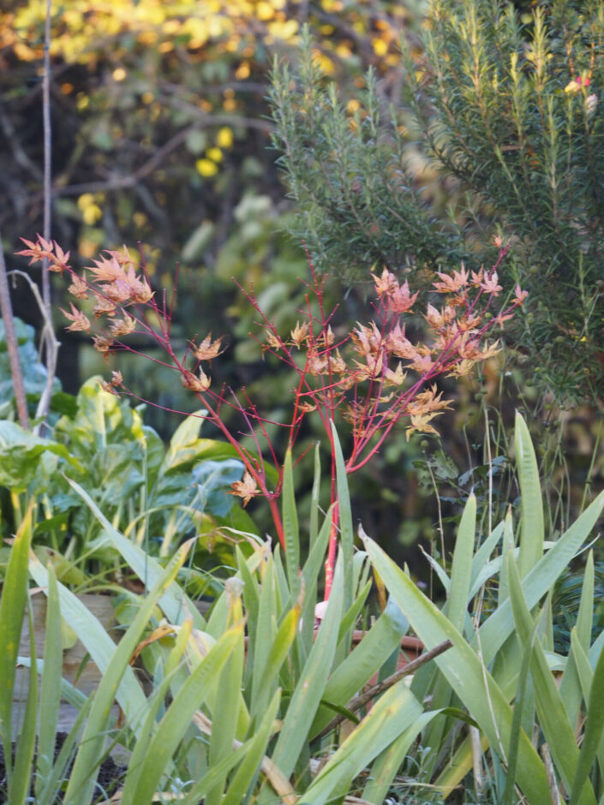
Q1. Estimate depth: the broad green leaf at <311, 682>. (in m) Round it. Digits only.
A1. 1.61

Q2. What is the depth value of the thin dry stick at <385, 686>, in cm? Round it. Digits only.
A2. 165

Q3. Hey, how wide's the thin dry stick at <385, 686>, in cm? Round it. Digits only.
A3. 1

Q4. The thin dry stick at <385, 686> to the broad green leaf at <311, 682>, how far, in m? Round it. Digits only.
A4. 0.09

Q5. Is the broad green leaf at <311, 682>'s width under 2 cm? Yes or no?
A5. No.

